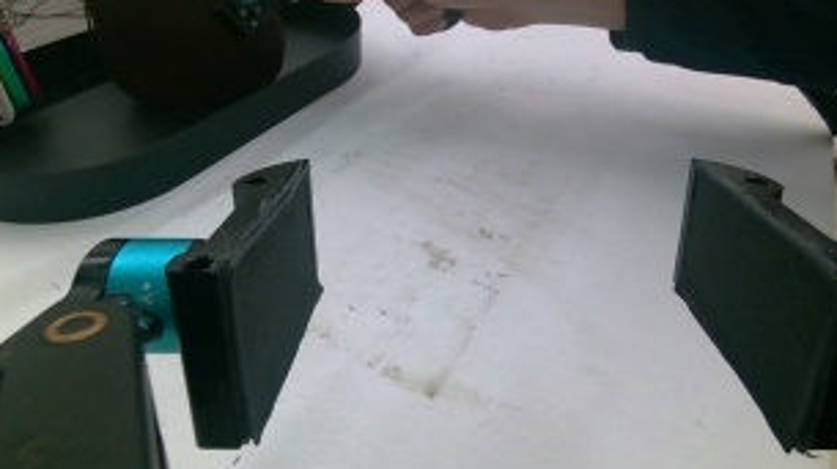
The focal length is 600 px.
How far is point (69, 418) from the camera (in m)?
0.053
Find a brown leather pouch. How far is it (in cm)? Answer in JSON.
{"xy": [185, 64], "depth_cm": 37.0}
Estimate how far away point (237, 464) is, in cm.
20.4
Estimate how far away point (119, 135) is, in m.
0.362
